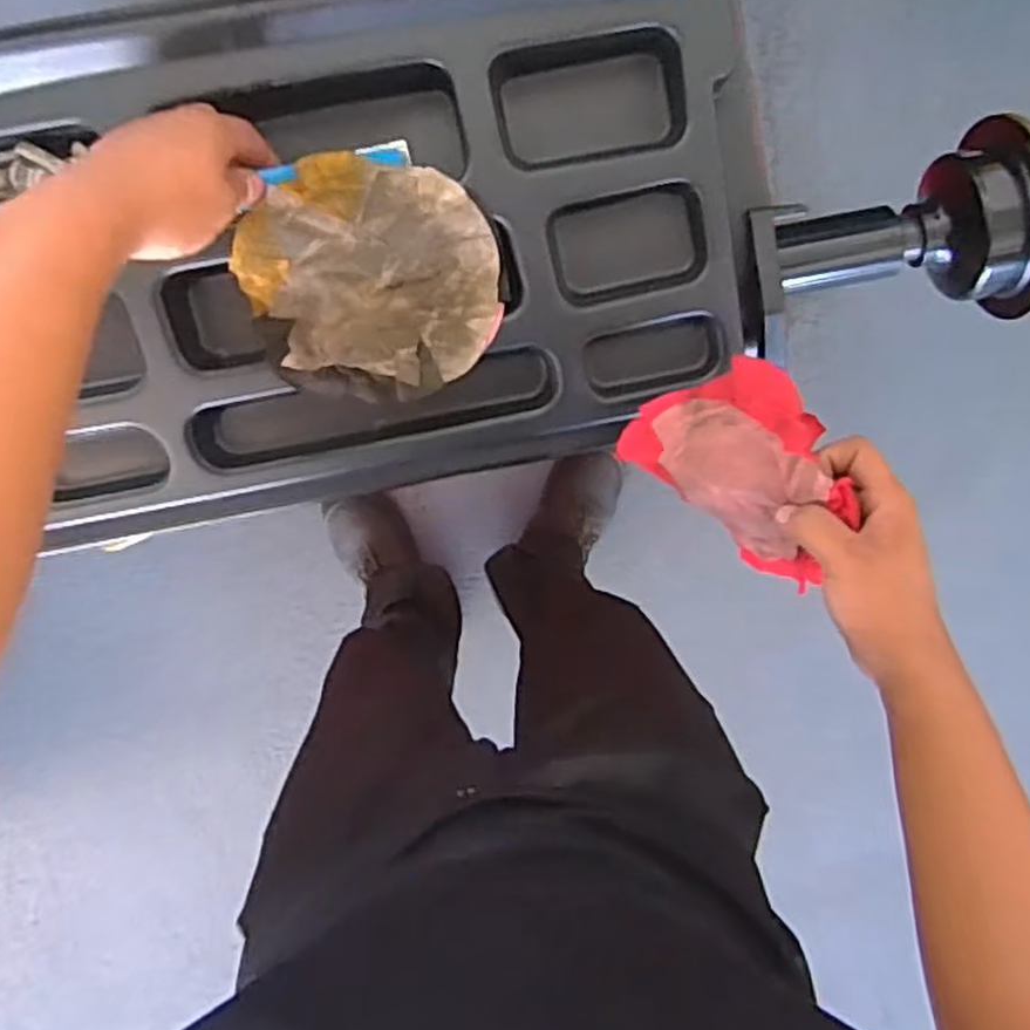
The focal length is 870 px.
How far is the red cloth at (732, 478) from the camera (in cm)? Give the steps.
Opposite edges: (628, 423), (821, 582)
Physical size: about 15.4 cm
Apparent size = sqrt((821 - 628)^2 + (582 - 423)^2) = 250 px
Distance = focal length * physical size / apparent size = 870 * 15.4 / 250 = 53.6 cm
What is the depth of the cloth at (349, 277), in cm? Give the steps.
Opposite edges: (229, 268), (500, 268)
Physical size: about 17.3 cm
Apparent size = 500 - 229 = 271 px
Distance = focal length * physical size / apparent size = 870 * 17.3 / 271 = 55.5 cm
